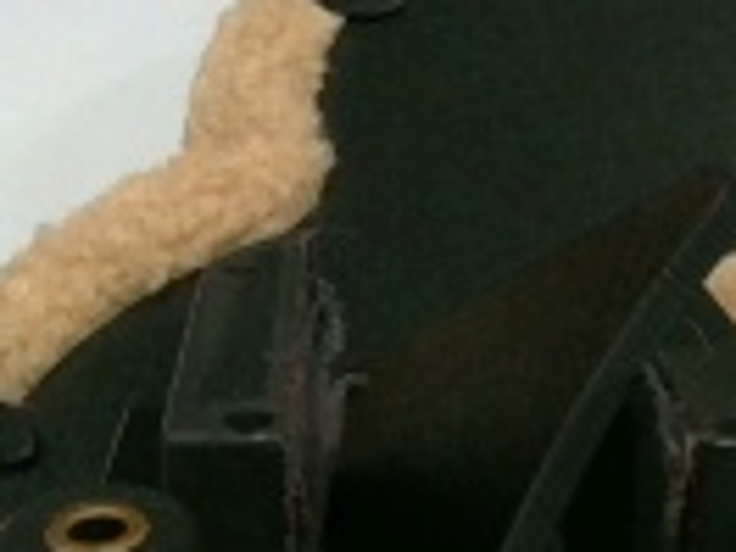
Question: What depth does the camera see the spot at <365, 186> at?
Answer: 165 mm.

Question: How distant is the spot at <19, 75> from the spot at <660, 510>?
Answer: 293 mm.

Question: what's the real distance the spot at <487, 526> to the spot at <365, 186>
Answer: 91 mm.

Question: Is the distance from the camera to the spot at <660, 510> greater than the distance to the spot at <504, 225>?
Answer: No.

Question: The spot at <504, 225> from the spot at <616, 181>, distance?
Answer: 16 mm.

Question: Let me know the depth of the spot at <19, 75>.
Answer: 336 mm.

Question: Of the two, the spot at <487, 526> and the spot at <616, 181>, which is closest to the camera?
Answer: The spot at <487, 526>.

